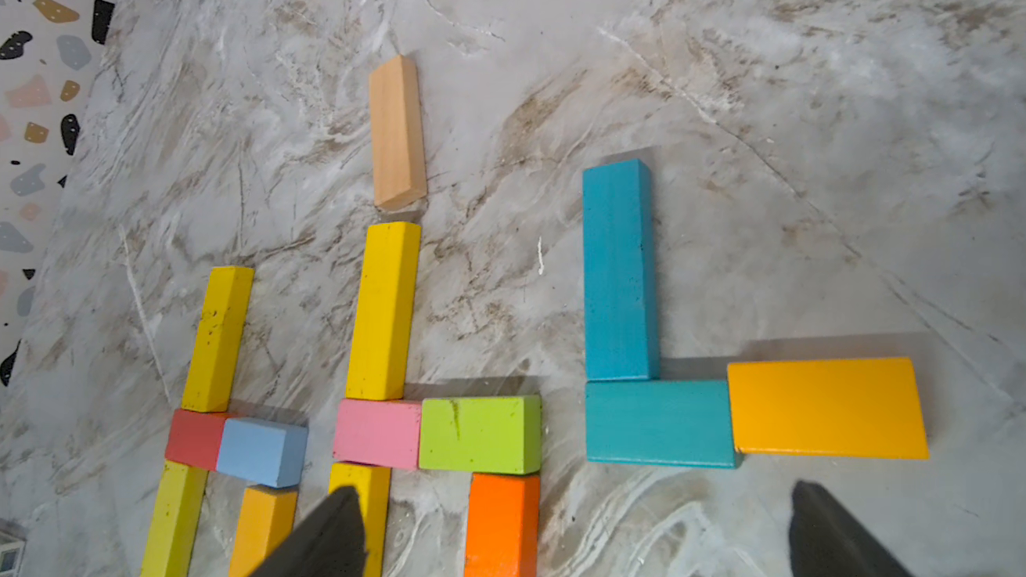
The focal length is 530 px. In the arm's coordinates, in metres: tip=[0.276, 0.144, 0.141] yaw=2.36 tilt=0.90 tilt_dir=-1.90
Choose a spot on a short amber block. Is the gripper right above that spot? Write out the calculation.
Short amber block: at (827, 406)
Where the gripper would land: (734, 458)
Gap right in the picture ≈ 0.033 m
Gap up in the picture ≈ 0.017 m
Picture right, in the arm's axes = (cos(yaw), sin(yaw)) = (cos(2.36), sin(2.36)) = (-0.710, 0.704)
Picture up, in the arm's axes = (-sin(yaw), cos(yaw)) = (-0.704, -0.710)
Move = gap right × picture right + gap up × picture up = 0.033 × (-0.710, 0.704) + 0.017 × (-0.704, -0.710) = (-0.035, 0.011) m
New position = tip + move = (0.276, 0.144) + (-0.035, 0.011) = (0.241, 0.155) m
Distance to move = √((-0.035)² + 0.011²) = 0.037 m
Lined up (within 0.02 m)? 0.037 ≥ 0.02, so no
